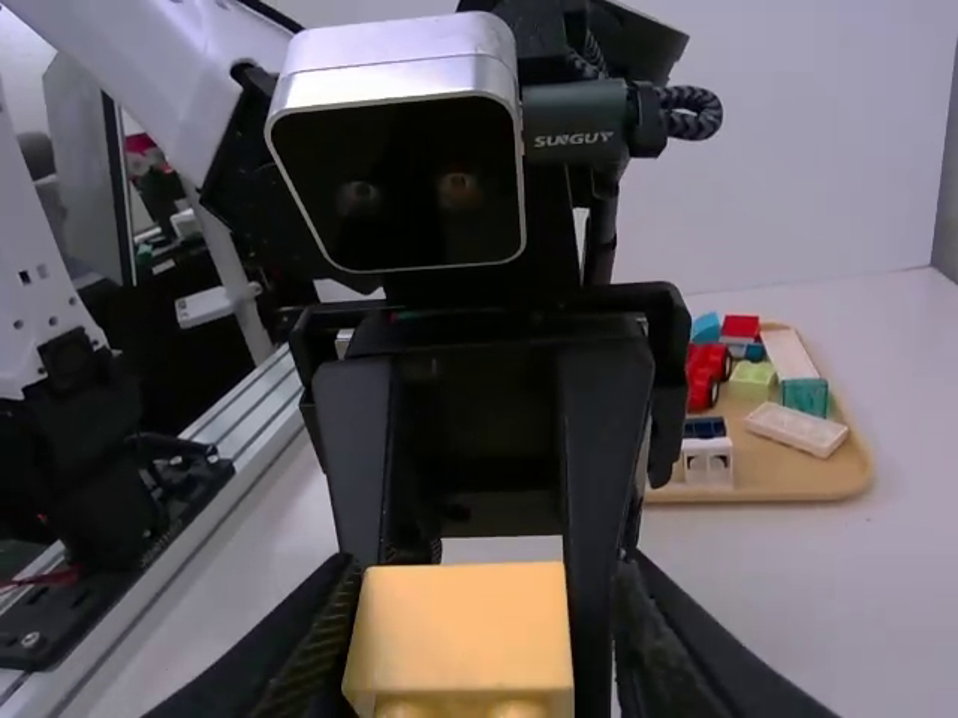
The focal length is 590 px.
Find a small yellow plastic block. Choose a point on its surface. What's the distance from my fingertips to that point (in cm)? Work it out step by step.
Where the fingertips would meet: pixel (485, 581), depth: about 9.5 cm
Small yellow plastic block: pixel (464, 642), depth: about 8.1 cm
Ahead = object depth - fingertip depth = 8.1 - 9.5 = -1.4 cm
Right of the fingertips: about -0.3 cm
Down from the fingertips: about 0.4 cm
Straight-line distance = sqrt(ahead^2 + right^2 + down^2) = sqrt((-1.4)^2 + (-0.3)^2 + 0.4^2) = 1.5 cm
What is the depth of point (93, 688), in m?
0.375
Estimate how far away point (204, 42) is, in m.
0.196
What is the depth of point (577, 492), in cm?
10.9
